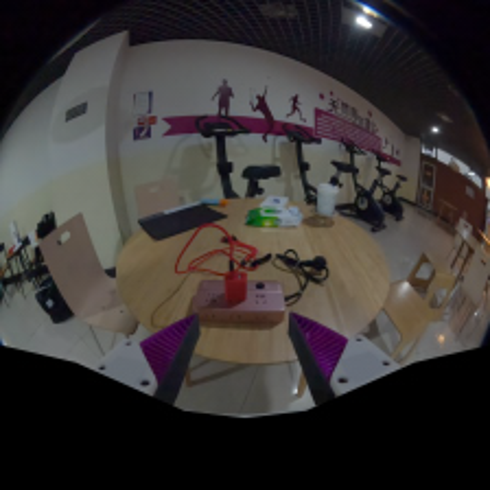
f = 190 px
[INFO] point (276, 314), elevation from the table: 2.0 centimeters
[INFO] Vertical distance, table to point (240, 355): 0.0 centimeters
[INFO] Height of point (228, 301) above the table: 3.1 centimeters
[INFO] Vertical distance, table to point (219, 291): 3.0 centimeters
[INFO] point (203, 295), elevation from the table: 3.0 centimeters
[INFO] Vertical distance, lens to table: 27.8 centimeters
